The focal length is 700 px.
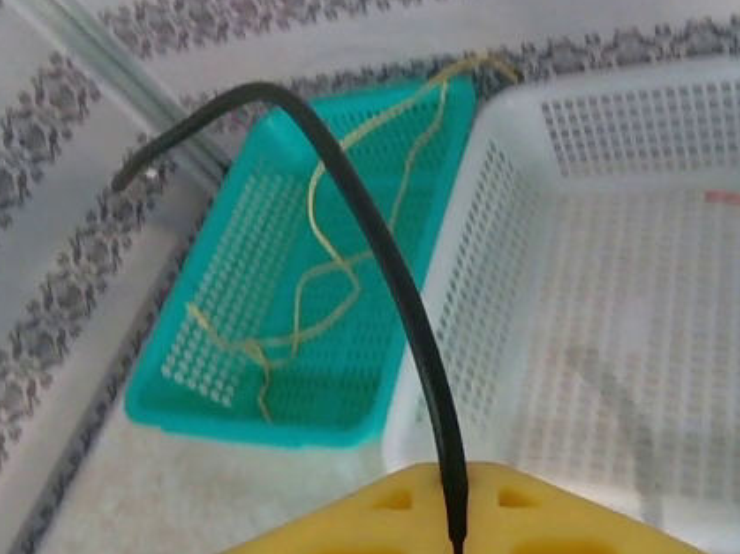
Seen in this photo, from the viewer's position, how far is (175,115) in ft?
2.911

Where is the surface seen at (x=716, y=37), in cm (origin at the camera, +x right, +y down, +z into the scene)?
(28.3, -19.6, 53.2)

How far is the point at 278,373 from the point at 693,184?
416mm

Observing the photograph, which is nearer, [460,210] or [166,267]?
[460,210]

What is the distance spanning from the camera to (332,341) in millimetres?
671

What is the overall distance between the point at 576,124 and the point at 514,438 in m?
0.265

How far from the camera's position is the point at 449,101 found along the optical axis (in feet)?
2.058

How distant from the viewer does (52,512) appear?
0.810 m

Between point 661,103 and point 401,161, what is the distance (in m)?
0.279

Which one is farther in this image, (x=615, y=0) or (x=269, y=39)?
(x=269, y=39)

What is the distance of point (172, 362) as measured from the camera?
2.102 ft

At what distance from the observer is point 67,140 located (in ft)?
2.639

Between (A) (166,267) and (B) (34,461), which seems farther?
(A) (166,267)

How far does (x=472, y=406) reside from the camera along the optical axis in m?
0.522

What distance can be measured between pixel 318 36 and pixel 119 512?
0.501 m

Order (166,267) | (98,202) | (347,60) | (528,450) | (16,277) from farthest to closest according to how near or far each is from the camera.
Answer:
(166,267) → (98,202) → (16,277) → (347,60) → (528,450)

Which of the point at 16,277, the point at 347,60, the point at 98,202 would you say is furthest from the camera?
the point at 98,202

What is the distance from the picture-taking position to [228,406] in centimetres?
67.5

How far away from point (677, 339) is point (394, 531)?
18.99 inches

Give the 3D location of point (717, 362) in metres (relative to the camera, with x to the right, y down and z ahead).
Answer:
(0.248, 0.062, 0.475)

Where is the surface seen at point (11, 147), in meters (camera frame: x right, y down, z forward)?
(-0.372, -0.136, 0.755)

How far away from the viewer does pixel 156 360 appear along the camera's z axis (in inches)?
24.82
